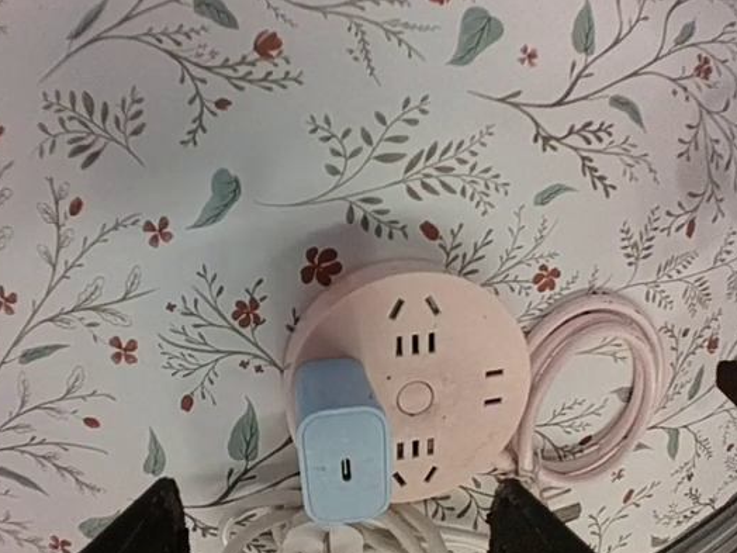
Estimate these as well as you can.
[request] Jaw opening for the light blue plug block seen at <342, 420> in metres? Leave out the unit.
[reply] 0.027
[request] Length of the straight line joining the light blue plug block seen at <342, 420> and the round pink socket hub seen at <442, 352> in metres? Leave out the unit.
[reply] 0.060
[request] Which is closer: the round pink socket hub seen at <442, 352>, the light blue plug block seen at <342, 420>?
[reply] light blue plug block
